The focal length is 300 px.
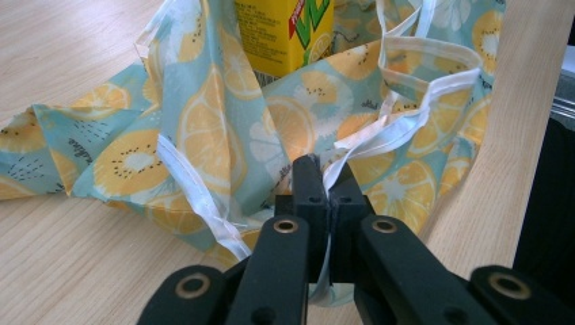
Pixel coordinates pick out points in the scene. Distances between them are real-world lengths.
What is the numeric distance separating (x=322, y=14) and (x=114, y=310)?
220 millimetres

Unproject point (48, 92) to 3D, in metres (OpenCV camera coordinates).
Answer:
(-0.208, -0.061, 0.253)

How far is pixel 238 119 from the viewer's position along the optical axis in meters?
0.13

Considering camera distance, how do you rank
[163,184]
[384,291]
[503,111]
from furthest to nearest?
1. [503,111]
2. [163,184]
3. [384,291]

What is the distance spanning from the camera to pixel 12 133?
15.9cm

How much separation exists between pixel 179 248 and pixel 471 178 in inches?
7.12

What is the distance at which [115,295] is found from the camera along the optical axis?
0.500 feet

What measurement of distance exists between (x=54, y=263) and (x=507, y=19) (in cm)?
41.7

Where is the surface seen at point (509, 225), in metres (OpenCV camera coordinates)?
(0.124, 0.035, 0.163)

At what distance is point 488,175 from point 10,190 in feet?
0.97

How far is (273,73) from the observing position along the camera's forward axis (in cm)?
20.8

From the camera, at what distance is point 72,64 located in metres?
0.28

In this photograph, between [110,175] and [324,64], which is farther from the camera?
[324,64]

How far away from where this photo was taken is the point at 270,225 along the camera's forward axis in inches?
2.83

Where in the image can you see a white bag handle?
(408, 121)

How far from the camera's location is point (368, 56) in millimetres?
195

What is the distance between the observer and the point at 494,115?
213 millimetres

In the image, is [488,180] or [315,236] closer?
[315,236]
